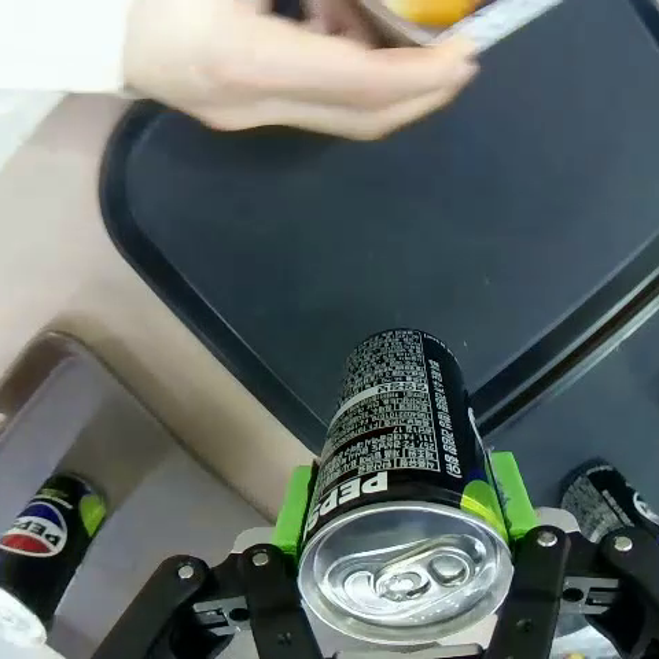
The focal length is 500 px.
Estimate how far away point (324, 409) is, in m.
0.291
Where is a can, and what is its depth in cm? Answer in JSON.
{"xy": [407, 563], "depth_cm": 10.5}
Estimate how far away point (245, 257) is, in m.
0.258
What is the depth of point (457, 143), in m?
0.249
